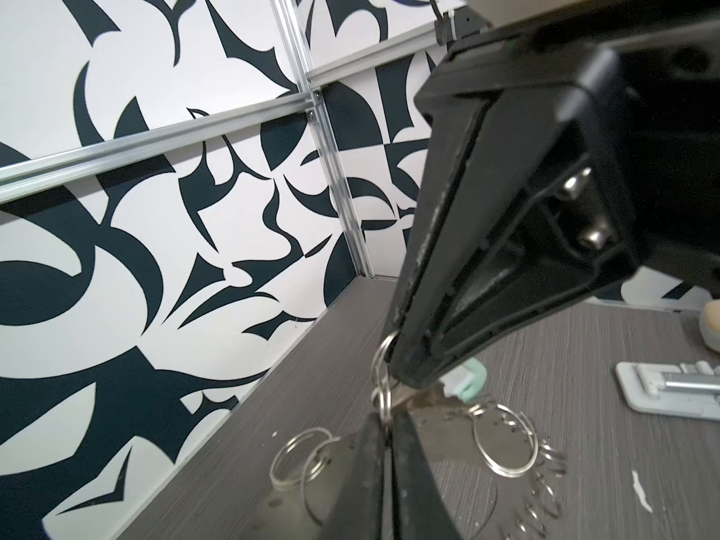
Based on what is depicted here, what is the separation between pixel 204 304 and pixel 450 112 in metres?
0.55

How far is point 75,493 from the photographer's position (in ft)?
1.42

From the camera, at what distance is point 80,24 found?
394mm

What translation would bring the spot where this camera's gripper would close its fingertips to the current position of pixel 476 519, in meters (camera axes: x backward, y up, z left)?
(-0.221, -0.198, -0.116)

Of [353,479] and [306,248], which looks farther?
[306,248]

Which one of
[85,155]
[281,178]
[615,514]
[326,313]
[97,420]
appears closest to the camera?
[615,514]

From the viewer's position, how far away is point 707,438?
0.30 metres

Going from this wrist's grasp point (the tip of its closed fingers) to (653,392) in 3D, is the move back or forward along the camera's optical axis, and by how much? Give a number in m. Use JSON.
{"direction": "forward", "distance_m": 0.235}

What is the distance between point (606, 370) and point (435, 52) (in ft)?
1.76

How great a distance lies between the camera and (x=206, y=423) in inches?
21.88

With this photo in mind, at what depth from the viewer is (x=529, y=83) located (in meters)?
0.06

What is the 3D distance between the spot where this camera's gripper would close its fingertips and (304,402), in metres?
0.46

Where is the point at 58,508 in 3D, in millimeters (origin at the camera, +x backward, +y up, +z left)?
(-422, -277, 372)

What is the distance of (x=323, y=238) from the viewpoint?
0.76m

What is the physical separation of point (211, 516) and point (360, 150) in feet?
2.11

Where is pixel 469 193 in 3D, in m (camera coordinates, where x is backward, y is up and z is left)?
(-0.073, 0.018, -0.028)

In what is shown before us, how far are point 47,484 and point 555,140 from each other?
2.008ft

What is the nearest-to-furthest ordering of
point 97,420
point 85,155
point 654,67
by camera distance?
point 654,67 → point 85,155 → point 97,420

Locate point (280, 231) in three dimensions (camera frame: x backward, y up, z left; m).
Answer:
(-0.659, 0.080, 0.167)

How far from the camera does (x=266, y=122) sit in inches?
23.99

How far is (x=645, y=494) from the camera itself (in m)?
0.28

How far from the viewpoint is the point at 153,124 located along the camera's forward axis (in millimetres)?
464

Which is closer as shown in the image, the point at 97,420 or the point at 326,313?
the point at 97,420

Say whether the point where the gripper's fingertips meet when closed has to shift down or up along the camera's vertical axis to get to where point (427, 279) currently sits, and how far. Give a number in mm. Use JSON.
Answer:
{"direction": "up", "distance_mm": 45}

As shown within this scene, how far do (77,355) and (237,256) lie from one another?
24.6 centimetres

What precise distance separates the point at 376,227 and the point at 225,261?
36.5cm
